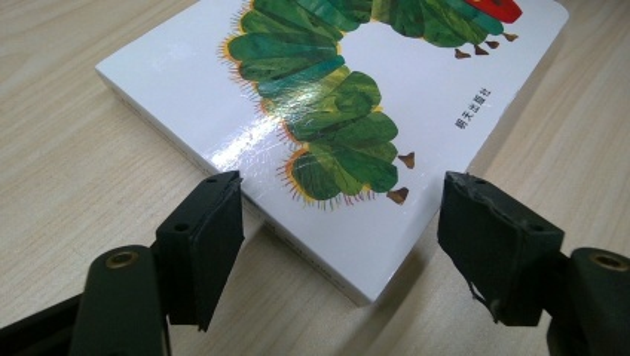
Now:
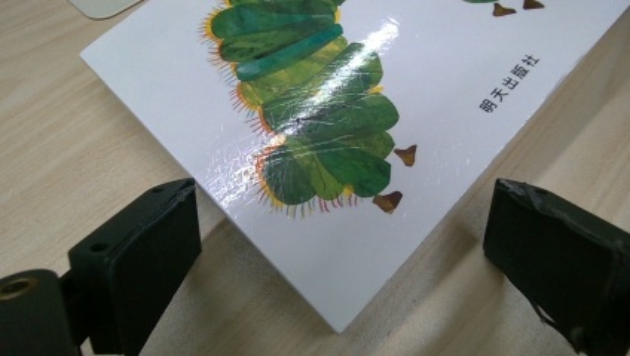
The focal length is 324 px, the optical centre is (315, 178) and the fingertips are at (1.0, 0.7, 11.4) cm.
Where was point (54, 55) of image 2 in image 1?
[60, 31]
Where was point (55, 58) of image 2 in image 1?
[62, 34]
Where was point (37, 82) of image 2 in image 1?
[47, 56]
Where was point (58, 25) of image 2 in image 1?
[60, 3]
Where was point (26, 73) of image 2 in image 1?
[34, 47]
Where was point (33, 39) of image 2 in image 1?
[36, 15]
